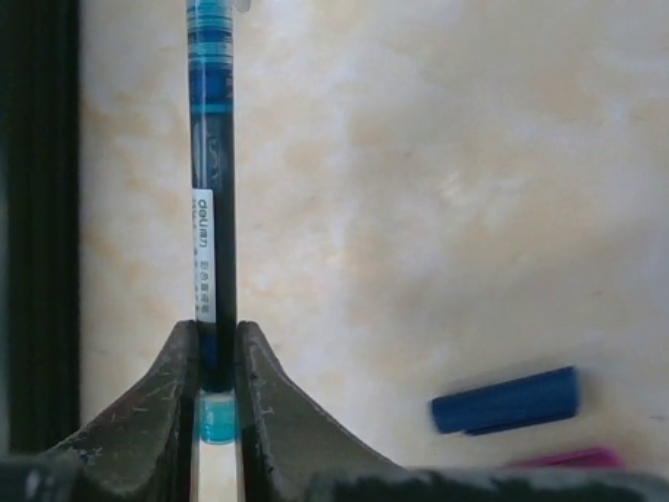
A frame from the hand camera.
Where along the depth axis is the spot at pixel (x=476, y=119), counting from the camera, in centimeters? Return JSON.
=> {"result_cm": 19.3}
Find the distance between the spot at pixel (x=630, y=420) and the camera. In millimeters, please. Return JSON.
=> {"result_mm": 187}
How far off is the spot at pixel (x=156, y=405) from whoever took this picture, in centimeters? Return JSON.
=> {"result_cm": 9.0}
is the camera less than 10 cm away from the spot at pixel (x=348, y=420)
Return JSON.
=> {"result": false}
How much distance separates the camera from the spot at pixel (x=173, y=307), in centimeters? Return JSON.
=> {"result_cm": 22.9}
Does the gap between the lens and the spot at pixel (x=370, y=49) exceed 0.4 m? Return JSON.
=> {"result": false}
